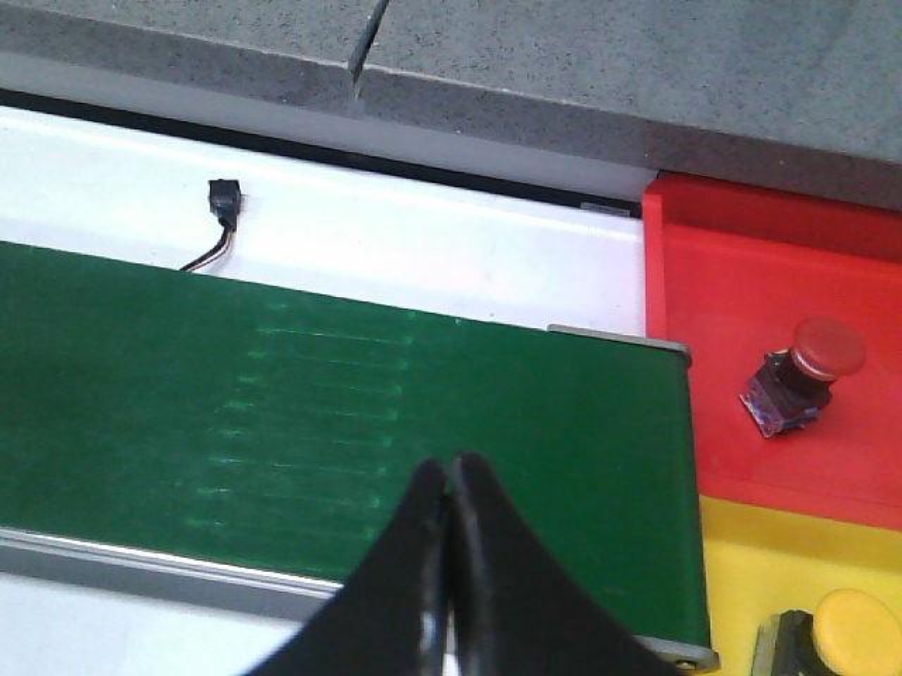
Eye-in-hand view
In my own camera frame, to point at the yellow tray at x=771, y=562 I have to go down.
Along where the gripper points, the separation between its tips and the green conveyor belt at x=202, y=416 is 0.196 m.
Measured against the claw, the yellow tray lies right.
Measured along the approach axis, the fingertips are short of the yellow tray by 0.213 m.
To line up with the green conveyor belt, the gripper must shift left.
